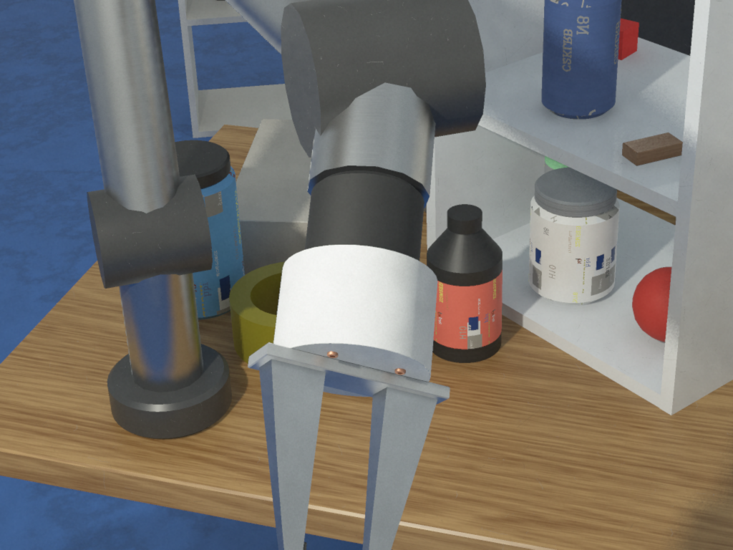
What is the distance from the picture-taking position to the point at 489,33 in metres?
1.275

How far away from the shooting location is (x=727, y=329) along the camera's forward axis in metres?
1.158

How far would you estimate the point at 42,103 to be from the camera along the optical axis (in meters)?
3.543

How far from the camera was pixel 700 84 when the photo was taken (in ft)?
3.302

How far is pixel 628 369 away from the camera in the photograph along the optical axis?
1.191 m

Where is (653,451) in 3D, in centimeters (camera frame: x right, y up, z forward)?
(22.7, -14.0, 111.6)

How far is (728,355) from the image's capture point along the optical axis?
3.855 feet

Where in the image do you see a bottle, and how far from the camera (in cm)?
(467, 288), 119.1 cm

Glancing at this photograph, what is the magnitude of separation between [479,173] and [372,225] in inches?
27.79

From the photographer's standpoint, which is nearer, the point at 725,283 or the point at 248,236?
the point at 725,283

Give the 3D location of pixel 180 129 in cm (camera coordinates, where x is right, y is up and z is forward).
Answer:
(-44.6, 34.8, 337.7)

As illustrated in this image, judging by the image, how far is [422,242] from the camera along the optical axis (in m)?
1.416

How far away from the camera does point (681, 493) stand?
1.071 meters

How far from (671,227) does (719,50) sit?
415 millimetres

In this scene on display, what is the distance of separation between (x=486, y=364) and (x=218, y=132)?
1.859 feet

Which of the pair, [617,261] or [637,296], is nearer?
[637,296]

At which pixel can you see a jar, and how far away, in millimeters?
(573, 237), 1238 millimeters

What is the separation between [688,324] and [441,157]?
0.982 ft

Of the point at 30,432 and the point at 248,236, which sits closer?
the point at 30,432
